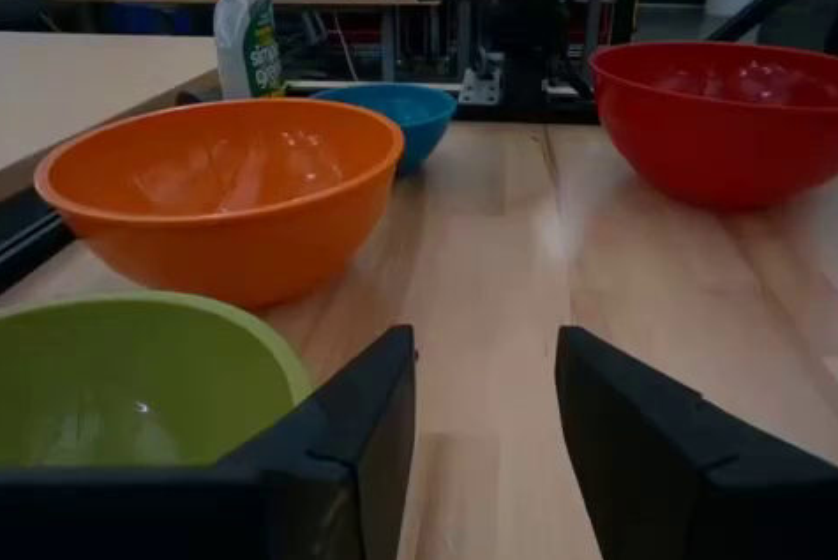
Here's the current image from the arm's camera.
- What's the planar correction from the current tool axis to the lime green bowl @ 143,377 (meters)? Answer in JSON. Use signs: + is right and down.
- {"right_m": -0.144, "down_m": 0.080}
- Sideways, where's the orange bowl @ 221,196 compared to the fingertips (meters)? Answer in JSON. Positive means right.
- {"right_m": -0.180}
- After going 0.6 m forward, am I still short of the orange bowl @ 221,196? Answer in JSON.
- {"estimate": false}
